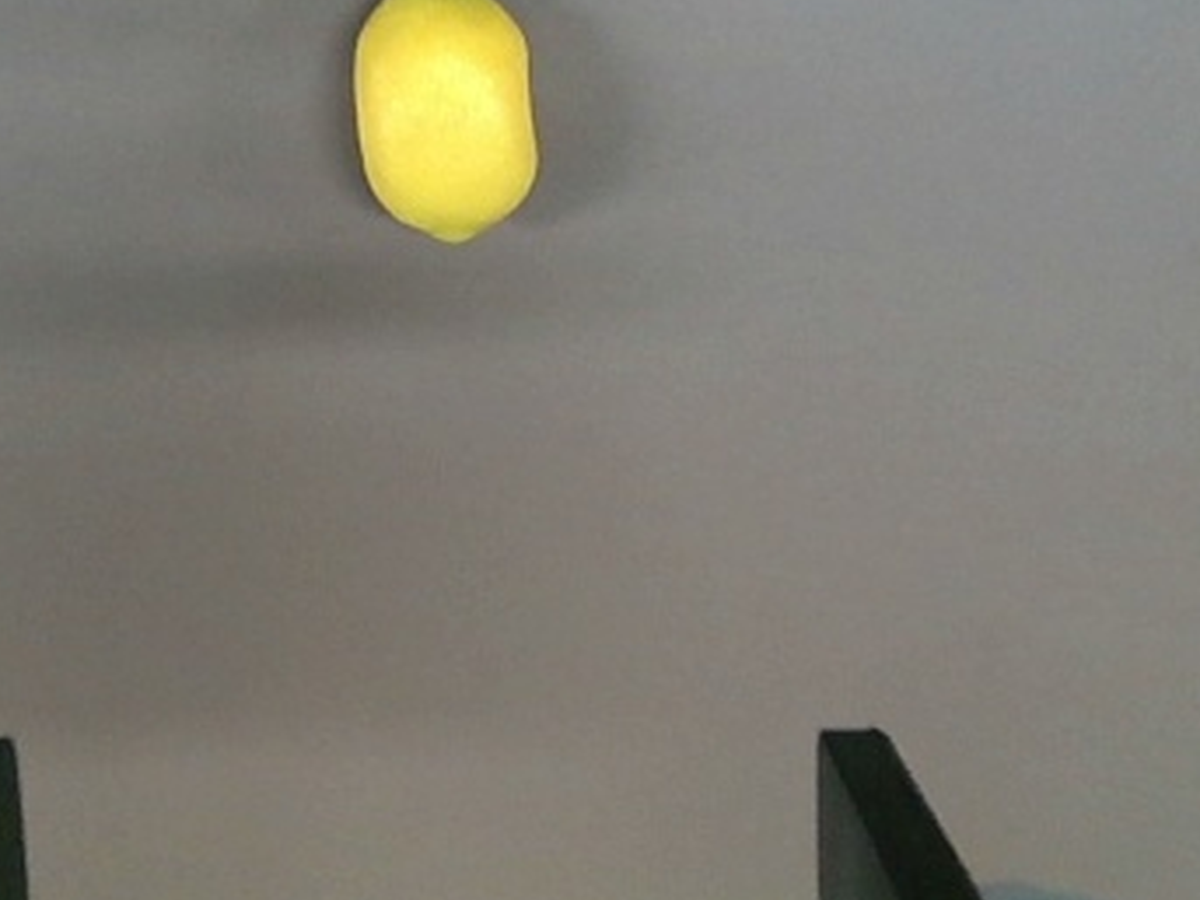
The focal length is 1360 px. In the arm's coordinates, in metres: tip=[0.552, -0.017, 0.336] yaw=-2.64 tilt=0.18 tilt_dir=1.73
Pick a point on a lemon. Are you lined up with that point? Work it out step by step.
Lemon: pixel (446, 103)
Going straight down, the gripper lands at: (524, 191)
Gap right in the picture ≈ -0.023 m
Gap up in the picture ≈ 0.031 m
Picture right, in the arm's axes = (cos(yaw), sin(yaw)) = (cos(-2.64), sin(-2.64)) = (-0.877, -0.481)
Picture up, in the arm's axes = (-sin(yaw), cos(yaw)) = (0.481, -0.877)
Move = gap right × picture right + gap up × picture up = -0.023 × (-0.877, -0.481) + 0.031 × (0.481, -0.877) = (0.035, -0.016) m
Goal = tip + move = (0.552, -0.017) + (0.035, -0.016) = (0.587, -0.033) m
Distance to move = √(0.035² + (-0.016)²) = 0.038 m
Lined up (within 0.02 m)? 0.038 ≥ 0.02, so no
